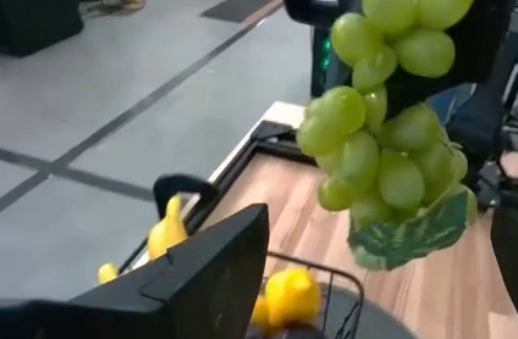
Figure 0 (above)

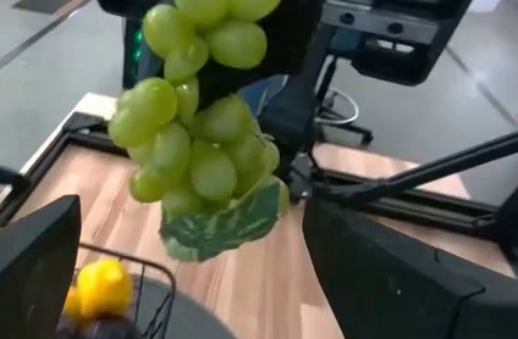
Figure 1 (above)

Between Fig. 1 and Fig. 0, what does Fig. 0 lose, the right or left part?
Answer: right
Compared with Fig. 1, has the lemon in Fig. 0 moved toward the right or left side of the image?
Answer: right
